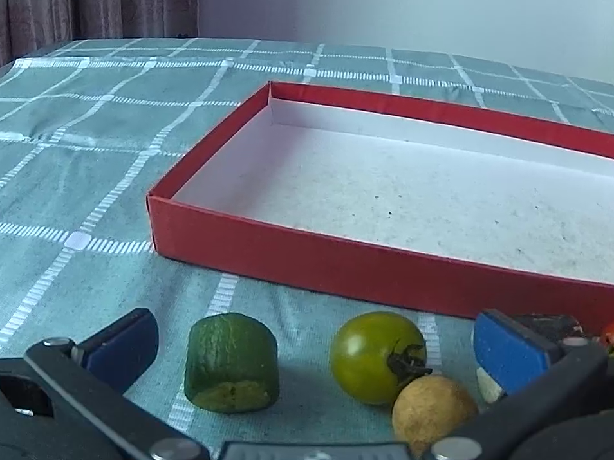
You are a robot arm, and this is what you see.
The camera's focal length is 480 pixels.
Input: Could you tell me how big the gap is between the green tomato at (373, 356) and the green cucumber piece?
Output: around 19 millimetres
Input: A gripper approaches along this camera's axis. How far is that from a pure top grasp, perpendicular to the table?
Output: around 55°
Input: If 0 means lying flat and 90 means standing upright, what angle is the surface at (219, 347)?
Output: around 10°
